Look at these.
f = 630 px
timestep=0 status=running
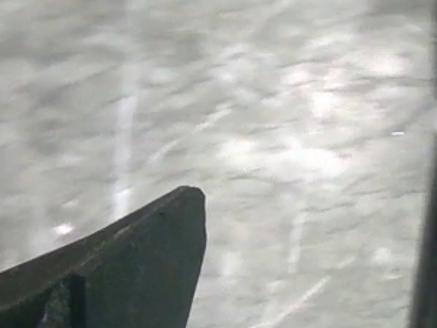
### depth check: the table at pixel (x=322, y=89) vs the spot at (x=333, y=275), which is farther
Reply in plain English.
Comparing the table at pixel (x=322, y=89) with the spot at (x=333, y=275), the object at greater depth is the spot at (x=333, y=275).

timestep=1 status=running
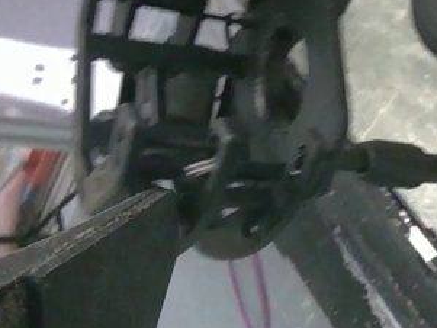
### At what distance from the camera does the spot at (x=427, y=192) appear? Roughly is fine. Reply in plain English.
The spot at (x=427, y=192) sits 454 millimetres from the camera.

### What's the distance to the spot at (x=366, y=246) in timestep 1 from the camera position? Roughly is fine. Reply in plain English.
The range from the camera to the spot at (x=366, y=246) in timestep 1 is 497 millimetres.

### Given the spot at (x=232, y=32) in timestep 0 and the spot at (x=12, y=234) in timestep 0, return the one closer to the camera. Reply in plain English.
Looking at the spot at (x=232, y=32) in timestep 0 and the spot at (x=12, y=234) in timestep 0, the camera sits closer to the spot at (x=232, y=32) in timestep 0.

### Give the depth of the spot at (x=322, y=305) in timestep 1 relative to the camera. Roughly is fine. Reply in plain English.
The camera is separated from the spot at (x=322, y=305) in timestep 1 by 530 millimetres.

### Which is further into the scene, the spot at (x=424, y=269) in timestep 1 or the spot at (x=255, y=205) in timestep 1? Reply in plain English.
Looking at the spot at (x=424, y=269) in timestep 1 and the spot at (x=255, y=205) in timestep 1, the one further back is the spot at (x=424, y=269) in timestep 1.

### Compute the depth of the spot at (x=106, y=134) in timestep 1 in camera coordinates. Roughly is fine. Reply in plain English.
The distance between the lens and the spot at (x=106, y=134) in timestep 1 is 197 millimetres.

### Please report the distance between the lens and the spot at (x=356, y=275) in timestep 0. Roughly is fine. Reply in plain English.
The spot at (x=356, y=275) in timestep 0 sits 247 millimetres from the camera.

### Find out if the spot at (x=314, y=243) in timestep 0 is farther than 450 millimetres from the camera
No.

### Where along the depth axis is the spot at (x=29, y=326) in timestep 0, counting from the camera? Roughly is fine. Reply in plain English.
The z-distance from the camera to the spot at (x=29, y=326) in timestep 0 is 87 millimetres.

